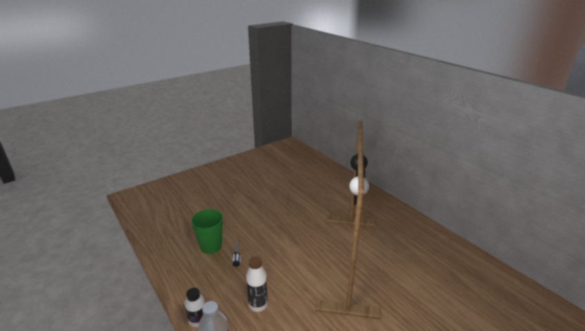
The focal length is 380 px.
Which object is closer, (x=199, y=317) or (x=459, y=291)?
(x=199, y=317)

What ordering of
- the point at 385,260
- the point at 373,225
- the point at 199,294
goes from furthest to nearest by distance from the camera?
the point at 373,225, the point at 385,260, the point at 199,294

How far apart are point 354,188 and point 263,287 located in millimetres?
330

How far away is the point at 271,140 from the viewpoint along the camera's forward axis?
8.862ft

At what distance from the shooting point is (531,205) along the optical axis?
97.0 cm

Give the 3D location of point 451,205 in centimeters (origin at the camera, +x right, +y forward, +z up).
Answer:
(49.6, 117.4, -12.6)

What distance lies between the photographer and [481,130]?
101.9 centimetres

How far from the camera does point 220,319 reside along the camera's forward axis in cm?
75.7

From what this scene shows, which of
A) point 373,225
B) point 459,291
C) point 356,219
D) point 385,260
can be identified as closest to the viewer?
point 356,219

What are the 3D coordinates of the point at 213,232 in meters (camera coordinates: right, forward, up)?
(-0.224, 1.066, -0.191)

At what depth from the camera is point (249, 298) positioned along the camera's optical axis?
0.927m

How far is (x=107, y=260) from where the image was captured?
217.4cm

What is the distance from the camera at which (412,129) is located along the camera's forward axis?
1.209 meters

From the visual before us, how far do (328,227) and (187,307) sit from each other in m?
0.513

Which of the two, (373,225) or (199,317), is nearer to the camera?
(199,317)

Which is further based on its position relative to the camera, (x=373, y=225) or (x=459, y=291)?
(x=373, y=225)

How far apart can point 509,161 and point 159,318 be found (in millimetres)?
1662

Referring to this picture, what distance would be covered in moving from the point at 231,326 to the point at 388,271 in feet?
1.481

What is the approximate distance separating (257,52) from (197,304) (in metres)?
1.803

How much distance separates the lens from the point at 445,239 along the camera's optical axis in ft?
3.832

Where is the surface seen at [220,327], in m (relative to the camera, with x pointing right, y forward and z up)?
(-0.144, 0.754, -0.324)

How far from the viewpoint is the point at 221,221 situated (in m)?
1.078

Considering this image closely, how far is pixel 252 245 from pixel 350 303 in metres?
0.360
